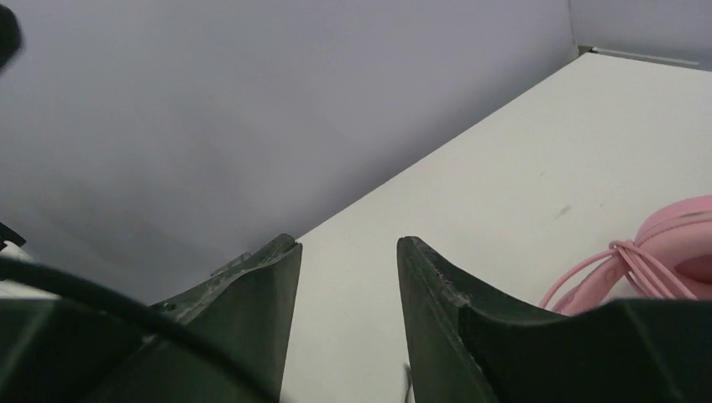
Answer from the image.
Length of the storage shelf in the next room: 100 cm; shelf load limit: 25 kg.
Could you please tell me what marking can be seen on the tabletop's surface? A faint dark smudge
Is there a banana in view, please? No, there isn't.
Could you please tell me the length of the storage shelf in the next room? The storage shelf in the next room is 100 cm long.
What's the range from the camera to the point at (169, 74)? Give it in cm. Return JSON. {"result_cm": 53.1}
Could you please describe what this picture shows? Two dark gripper fingers reach over a pale tabletop beside a grey partition, with a pink padded object and a pink cord at the right edge.
